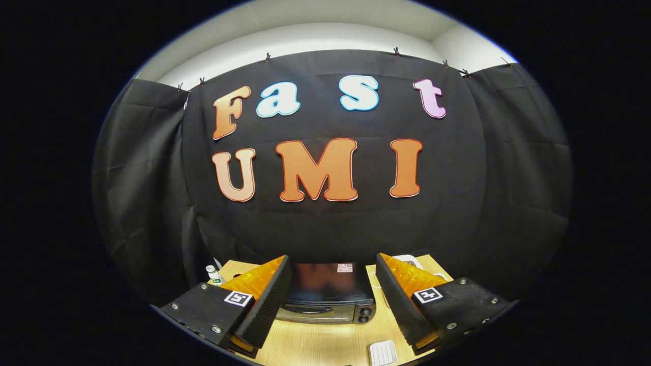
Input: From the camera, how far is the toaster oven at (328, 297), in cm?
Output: approx. 33.4 centimetres
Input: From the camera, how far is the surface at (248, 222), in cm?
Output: approx. 78.3 centimetres
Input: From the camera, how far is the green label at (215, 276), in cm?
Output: approx. 40.0 centimetres
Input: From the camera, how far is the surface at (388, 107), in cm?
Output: approx. 64.6 centimetres
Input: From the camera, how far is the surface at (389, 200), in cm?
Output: approx. 71.5 centimetres
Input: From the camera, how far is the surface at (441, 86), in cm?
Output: approx. 61.1 centimetres
